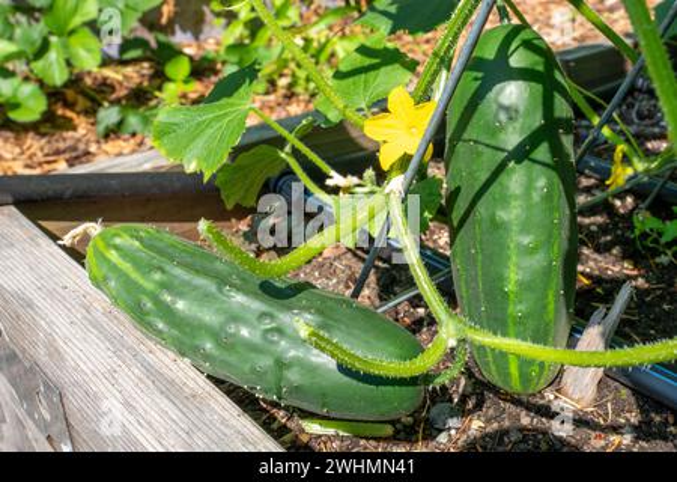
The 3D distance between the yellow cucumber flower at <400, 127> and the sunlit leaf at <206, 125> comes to 120 mm.
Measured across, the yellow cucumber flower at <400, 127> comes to 41 mm.
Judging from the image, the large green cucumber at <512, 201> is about 198 mm long.
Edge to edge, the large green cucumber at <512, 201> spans 67 mm.
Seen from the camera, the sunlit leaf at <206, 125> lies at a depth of 750 mm.
